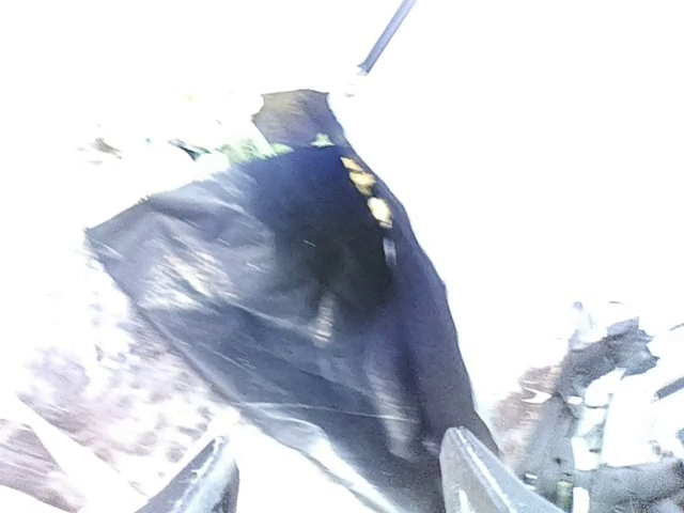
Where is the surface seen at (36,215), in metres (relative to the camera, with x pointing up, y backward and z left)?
(0.037, -0.245, 0.256)

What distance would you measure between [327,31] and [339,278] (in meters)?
0.59

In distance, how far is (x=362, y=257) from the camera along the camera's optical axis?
1.045ft

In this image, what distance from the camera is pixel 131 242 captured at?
0.823 ft

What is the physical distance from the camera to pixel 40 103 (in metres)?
0.30

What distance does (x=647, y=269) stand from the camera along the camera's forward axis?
21.11 inches

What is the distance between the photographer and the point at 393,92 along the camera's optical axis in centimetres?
82.4

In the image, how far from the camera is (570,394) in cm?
42.7

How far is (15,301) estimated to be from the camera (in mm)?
201

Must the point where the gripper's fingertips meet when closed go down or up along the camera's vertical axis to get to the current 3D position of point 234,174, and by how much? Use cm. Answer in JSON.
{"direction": "up", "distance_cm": 11.7}

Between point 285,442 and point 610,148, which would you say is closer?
point 285,442

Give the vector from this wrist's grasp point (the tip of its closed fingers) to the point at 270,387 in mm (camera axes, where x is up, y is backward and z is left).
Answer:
(-42, -165, 48)

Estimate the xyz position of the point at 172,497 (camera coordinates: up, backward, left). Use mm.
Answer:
(-50, -60, 33)

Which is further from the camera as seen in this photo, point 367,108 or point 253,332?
point 367,108

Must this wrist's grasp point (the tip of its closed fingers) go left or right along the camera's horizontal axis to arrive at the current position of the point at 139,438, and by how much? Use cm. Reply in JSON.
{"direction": "left", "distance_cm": 13.1}

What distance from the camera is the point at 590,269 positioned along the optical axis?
2.036 feet

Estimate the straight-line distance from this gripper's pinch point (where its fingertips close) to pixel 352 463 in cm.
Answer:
19.6

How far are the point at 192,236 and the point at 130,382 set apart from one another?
115mm

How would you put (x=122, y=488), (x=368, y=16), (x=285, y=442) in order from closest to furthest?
(x=122, y=488) → (x=285, y=442) → (x=368, y=16)

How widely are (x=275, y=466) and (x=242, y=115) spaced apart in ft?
1.34

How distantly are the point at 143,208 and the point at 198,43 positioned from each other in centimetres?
39.9

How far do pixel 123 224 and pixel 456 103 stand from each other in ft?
2.35

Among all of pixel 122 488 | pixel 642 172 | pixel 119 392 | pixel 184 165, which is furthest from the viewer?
pixel 642 172

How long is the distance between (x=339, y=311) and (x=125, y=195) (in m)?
0.22

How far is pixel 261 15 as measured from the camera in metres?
0.52

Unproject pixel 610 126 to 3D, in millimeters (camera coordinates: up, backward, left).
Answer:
(245, -518, -521)

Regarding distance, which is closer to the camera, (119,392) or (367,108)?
(119,392)
